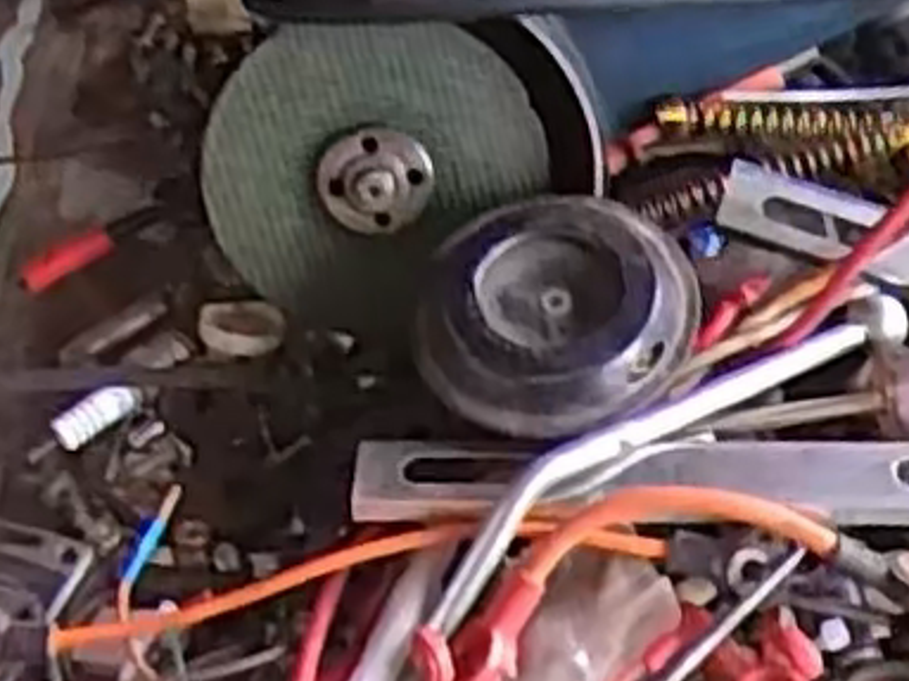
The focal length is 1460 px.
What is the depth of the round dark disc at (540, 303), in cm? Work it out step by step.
Opposite edges: (413, 318), (700, 318)
True span ≈ 6.9 cm
Apparent span = 700 − 413 = 287 px
Depth = focal length × true span / apparent span = 1460 × 6.9 / 287 = 35.1 cm
